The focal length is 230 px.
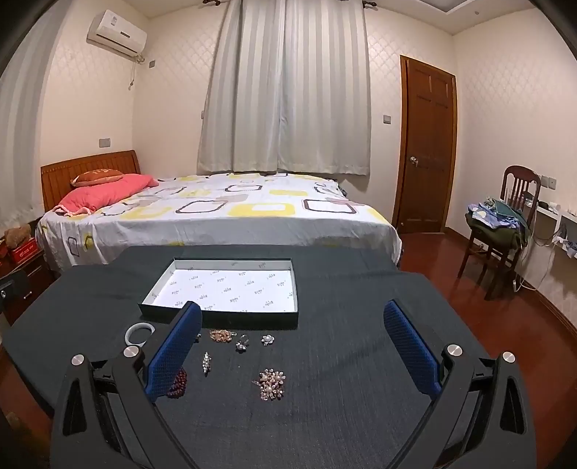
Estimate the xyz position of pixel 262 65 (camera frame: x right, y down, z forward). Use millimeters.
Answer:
(-253, -1608, 1691)

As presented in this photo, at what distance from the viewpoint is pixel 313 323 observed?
401 mm

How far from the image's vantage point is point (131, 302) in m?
0.42

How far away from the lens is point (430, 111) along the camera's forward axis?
185.1cm

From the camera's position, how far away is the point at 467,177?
1912mm

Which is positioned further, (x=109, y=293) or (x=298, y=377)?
(x=109, y=293)

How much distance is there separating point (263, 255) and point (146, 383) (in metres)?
0.64

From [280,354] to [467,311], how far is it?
143.4 cm

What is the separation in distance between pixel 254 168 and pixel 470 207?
6.158ft

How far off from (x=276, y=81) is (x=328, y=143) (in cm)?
78.3

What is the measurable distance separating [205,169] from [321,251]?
1757 mm

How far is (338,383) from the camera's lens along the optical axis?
0.898ft

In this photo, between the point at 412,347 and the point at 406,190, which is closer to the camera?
the point at 412,347

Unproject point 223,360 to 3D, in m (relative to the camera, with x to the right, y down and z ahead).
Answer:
(-0.106, 0.202, 0.312)

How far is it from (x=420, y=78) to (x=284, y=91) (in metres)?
1.54

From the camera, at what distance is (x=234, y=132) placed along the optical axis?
1923 mm

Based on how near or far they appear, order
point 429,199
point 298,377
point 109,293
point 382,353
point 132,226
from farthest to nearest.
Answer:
point 429,199
point 132,226
point 109,293
point 382,353
point 298,377

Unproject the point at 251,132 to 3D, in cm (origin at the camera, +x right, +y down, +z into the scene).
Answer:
(-34.4, -94.9, 191.8)

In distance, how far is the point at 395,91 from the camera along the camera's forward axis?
5.951ft

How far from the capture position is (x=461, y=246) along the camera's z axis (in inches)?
79.53

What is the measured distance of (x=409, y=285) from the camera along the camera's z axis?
50.3cm

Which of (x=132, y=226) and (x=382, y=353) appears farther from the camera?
(x=132, y=226)

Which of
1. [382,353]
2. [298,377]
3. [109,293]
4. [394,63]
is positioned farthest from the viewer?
[394,63]
